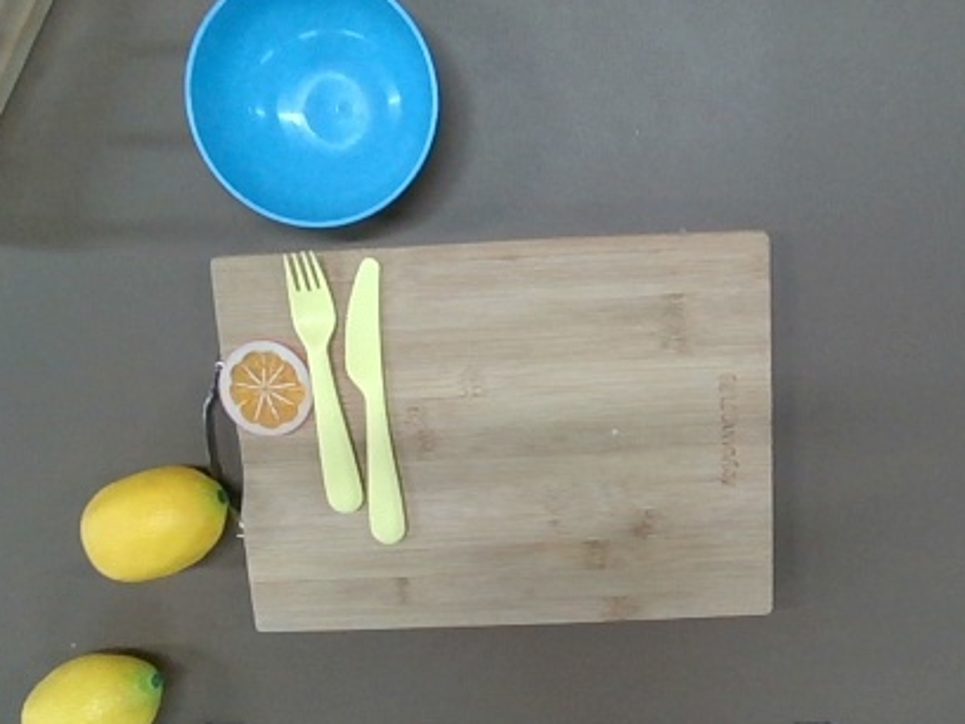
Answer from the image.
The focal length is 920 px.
Question: In which direction, right or left, would the orange-slice disc travel across the frame if it were taken away from the middle?
A) left B) right
Answer: A

Question: Moving the orange-slice disc away from the photo's centre by pushing: which side is the pusher on, right or left?
A) left B) right
Answer: B

